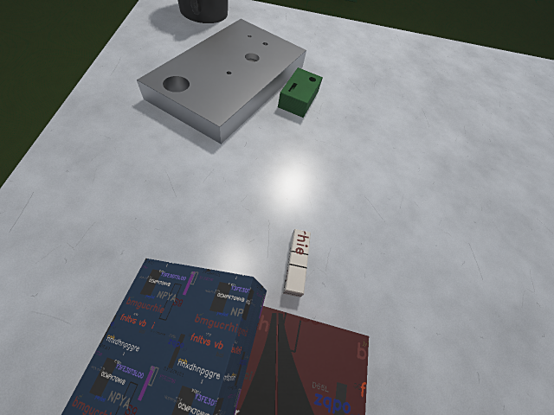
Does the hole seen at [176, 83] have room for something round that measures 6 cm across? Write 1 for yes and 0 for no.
0
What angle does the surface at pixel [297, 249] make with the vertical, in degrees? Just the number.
89
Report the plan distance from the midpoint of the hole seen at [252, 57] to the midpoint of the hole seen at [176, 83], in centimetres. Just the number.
11
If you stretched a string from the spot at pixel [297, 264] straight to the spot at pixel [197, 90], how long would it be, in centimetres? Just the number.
23
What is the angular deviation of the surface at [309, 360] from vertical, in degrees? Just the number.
90
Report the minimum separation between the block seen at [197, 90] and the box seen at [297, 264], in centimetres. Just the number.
13
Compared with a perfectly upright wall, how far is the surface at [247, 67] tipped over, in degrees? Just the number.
90
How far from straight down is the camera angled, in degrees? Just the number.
30
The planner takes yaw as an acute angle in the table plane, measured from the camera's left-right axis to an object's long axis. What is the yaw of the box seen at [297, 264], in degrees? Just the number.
80
